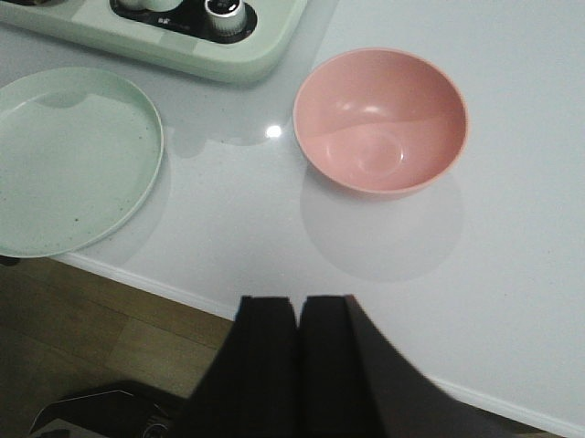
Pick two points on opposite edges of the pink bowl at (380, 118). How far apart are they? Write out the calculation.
True size ~ 13.3 cm
Edge pixels: (294, 102), (465, 139)
Size in pixels = sqrt((465 - 294)**2 + (139 - 102)**2) = 175 px
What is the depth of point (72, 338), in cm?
115.5
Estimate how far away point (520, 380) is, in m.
0.33
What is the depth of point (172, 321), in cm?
116.4
